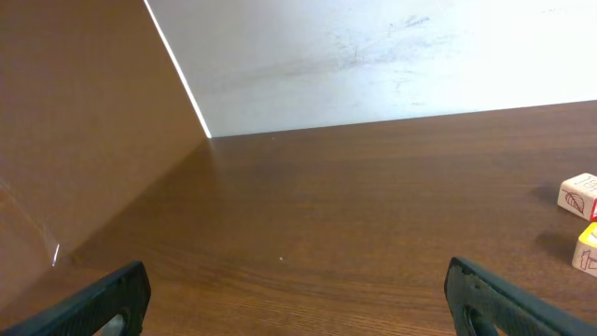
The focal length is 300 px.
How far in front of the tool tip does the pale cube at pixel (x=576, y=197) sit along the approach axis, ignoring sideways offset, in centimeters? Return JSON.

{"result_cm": 17.9}

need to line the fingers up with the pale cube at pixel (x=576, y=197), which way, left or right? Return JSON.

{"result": "right"}

